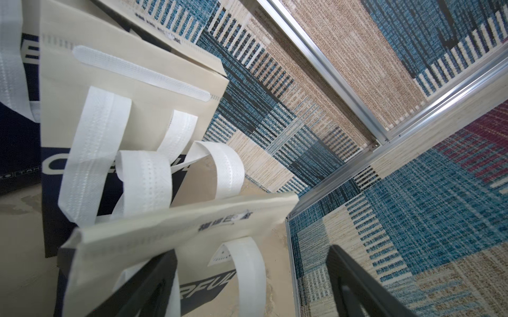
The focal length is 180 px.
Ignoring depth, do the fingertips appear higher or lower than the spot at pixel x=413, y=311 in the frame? Higher
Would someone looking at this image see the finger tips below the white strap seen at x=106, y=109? Yes
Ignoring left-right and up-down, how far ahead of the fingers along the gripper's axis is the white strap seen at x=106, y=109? 6.5 centimeters
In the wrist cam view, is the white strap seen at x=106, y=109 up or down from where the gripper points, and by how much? 5.9 centimeters up
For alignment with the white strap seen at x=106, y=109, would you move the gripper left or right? Left
